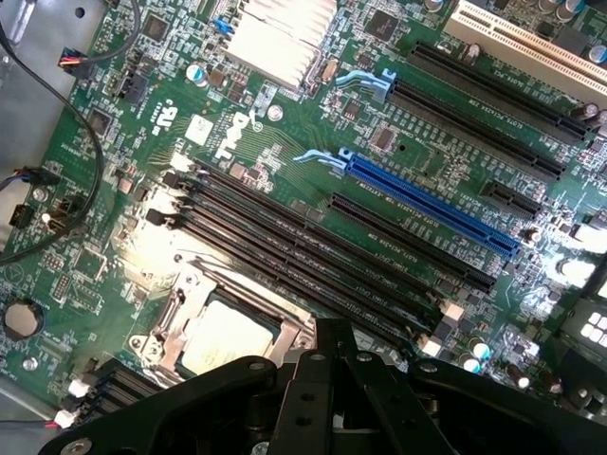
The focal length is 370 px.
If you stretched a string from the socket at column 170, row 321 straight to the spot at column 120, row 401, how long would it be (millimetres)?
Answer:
58mm
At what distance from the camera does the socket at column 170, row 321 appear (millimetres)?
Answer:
It's roughly 203mm from the lens.
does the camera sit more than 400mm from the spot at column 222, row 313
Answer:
No.
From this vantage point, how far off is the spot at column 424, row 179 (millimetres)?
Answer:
It's about 186mm away.
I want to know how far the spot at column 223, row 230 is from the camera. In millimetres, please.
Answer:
Approximately 197mm.
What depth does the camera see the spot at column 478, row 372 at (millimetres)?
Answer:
It's roughly 191mm from the lens.
